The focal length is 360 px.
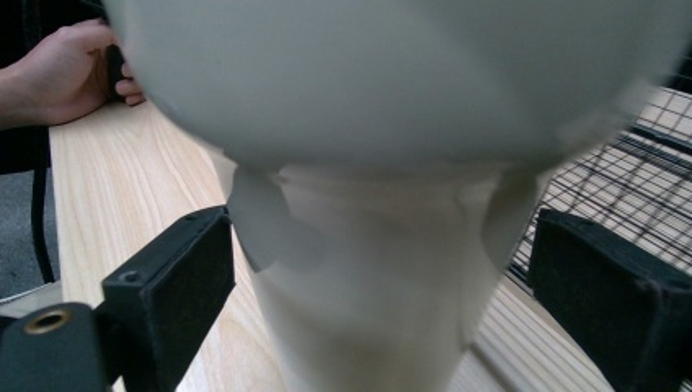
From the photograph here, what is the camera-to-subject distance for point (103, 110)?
363 millimetres

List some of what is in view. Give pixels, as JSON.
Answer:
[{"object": "tumbler", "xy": [384, 123]}]

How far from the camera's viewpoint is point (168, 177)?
0.901 ft

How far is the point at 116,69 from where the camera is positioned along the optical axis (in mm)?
345

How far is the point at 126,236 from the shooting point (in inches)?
8.93

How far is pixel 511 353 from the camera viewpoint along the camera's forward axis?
0.552 ft

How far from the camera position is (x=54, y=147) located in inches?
12.08

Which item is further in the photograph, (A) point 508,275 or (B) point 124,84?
(B) point 124,84

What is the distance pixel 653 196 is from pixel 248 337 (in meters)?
0.29

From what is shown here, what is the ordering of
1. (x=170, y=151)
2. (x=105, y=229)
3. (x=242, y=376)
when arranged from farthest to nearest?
(x=170, y=151) → (x=105, y=229) → (x=242, y=376)

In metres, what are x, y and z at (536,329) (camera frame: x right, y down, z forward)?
(0.096, 0.067, 0.178)

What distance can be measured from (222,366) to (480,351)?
0.12 meters

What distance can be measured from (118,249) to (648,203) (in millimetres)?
357

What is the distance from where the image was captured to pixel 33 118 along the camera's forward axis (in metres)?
0.33

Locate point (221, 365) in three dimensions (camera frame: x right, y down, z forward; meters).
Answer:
(-0.058, 0.079, 0.164)

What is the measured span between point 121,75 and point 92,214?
17.5 cm

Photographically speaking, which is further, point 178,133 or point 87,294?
point 178,133

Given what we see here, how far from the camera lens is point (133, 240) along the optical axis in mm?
223
